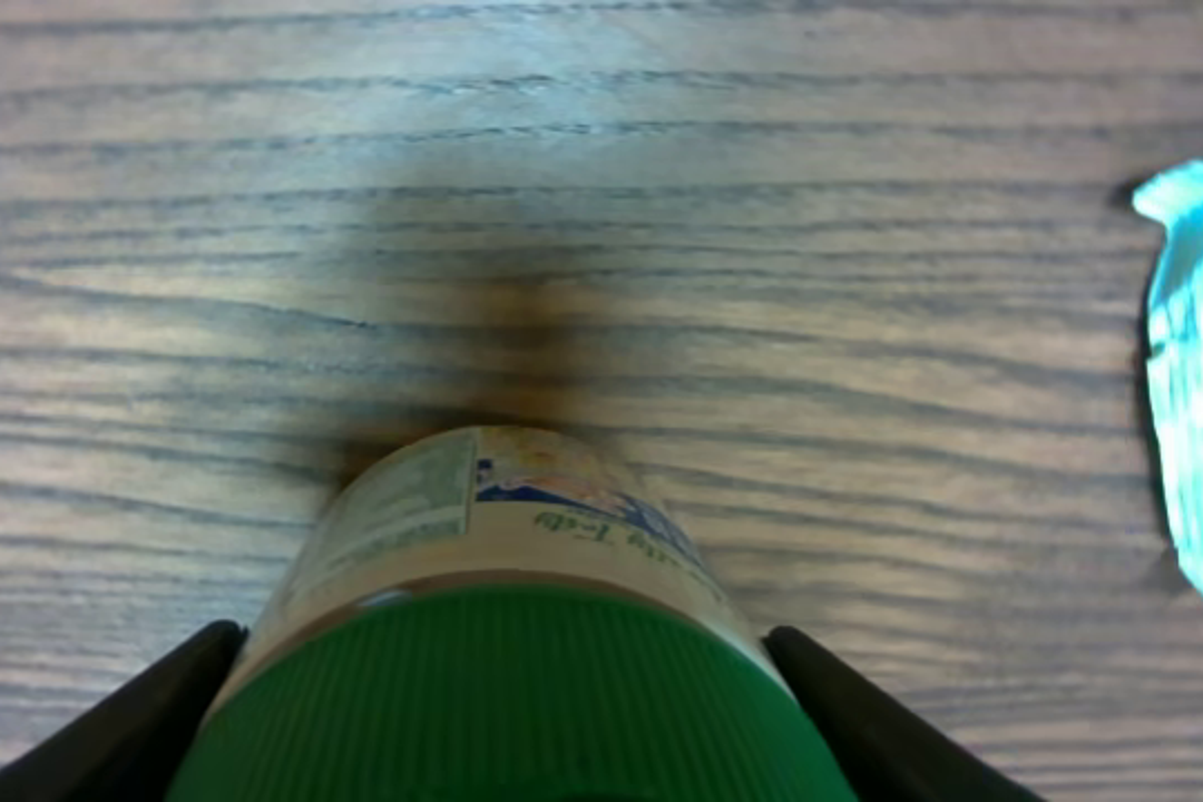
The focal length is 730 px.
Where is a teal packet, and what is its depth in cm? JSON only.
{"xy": [1184, 199], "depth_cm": 11.6}
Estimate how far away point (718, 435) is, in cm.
12.5
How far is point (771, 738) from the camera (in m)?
0.062
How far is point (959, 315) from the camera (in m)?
0.122
